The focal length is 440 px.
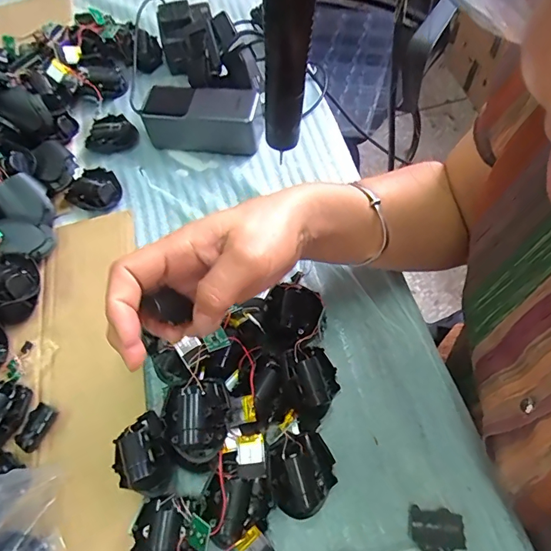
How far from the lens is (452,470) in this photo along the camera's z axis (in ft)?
1.08

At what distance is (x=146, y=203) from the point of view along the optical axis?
493 mm

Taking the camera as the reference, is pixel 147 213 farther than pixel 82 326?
Yes

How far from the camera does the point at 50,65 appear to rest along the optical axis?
1.804 feet

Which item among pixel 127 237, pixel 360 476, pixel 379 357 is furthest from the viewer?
pixel 127 237

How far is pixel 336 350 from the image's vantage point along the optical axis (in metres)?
0.39

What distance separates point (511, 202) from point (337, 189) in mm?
119

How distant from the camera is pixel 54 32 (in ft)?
1.89

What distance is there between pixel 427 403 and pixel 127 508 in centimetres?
25.5

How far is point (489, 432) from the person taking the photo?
0.886ft

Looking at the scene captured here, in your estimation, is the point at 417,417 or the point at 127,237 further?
the point at 127,237

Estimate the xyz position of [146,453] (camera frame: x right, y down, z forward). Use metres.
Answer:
(-0.099, 0.136, 0.328)

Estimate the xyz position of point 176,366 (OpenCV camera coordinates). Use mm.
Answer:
(-83, 76, 361)

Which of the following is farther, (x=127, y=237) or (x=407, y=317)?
(x=127, y=237)

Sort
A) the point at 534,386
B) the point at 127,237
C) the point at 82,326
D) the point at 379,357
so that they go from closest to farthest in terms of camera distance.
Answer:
the point at 534,386 < the point at 379,357 < the point at 82,326 < the point at 127,237

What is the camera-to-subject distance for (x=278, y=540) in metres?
0.31

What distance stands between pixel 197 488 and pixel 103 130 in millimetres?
415

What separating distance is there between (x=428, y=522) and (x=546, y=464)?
0.381 feet

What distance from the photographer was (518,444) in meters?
0.25

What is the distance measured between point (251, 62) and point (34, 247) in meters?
0.31

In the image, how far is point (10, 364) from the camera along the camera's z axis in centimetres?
41.1

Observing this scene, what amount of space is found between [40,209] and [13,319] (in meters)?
0.12

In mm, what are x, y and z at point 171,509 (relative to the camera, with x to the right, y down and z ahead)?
(-78, 175, 317)
